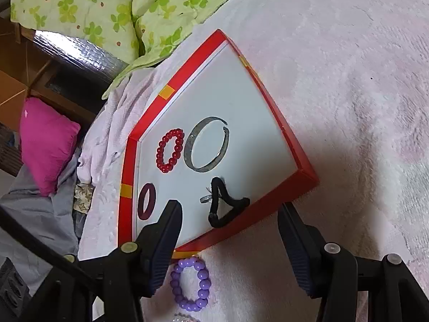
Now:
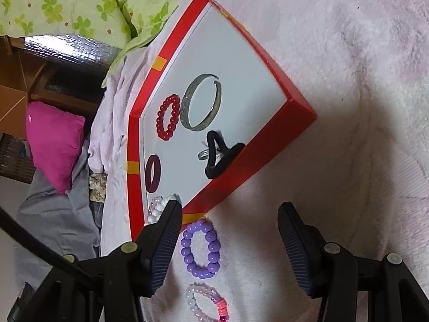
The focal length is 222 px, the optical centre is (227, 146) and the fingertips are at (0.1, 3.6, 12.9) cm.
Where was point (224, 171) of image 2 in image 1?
[228, 223]
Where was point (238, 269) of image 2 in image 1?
[226, 307]
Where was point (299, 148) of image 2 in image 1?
[299, 209]
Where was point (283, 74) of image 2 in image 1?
[293, 136]
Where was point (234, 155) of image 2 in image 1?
[240, 210]
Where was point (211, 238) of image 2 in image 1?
[203, 276]
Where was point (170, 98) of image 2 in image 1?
[174, 131]
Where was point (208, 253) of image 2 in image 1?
[198, 289]
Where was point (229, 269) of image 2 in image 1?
[218, 306]
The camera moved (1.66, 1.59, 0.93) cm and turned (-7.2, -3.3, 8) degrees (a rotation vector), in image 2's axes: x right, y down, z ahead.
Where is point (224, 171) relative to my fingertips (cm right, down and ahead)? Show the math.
Match in image 1: (228, 223)
Lens distortion: small
With the camera's turn undone = (228, 223) rotated by (7.2, 3.3, -8) degrees = (249, 191)
Parallax in x = 249 − 224 = 25 px
Pixels from centre = 249 − 227 = 22 px
Depth = (focal length × move right − pixels from centre × move ahead) ÷ parallax = (222 × 1.66 − 22 × 0.93) ÷ 25 = (368.52 − 20.46) ÷ 25 = 348.06 ÷ 25 = 13.9 cm
Right of the camera = (x − centre x) × depth ÷ focal length = (224 − 227) × 13.9 ÷ 222 = -0.2 cm
Down from the camera = (y − centre y) × depth ÷ focal length = (171 − 146) × 13.9 ÷ 222 = 1.6 cm
From the fingertips = (right, down, depth) − fingertips = (-0.2, 1.6, 13.9) − (0.1, 3.6, 12.9) = (-0.3, -2.0, 1.0) cm
Would the fingertips close on that exact spot? maybe
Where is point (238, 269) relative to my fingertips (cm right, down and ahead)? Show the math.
Match in image 1: (226, 307)
Lens distortion: too large to triangulate
Depth by eye ≈ 14.9 cm
Right of the camera ≈ 0.8 cm
Down from the camera ≈ 9.2 cm
From the fingertips = (right, down, depth) − fingertips = (0.8, 9.2, 14.9) − (0.1, 3.6, 12.9) = (0.7, 5.6, 2.0) cm
Would the fingertips close on that exact spot? no
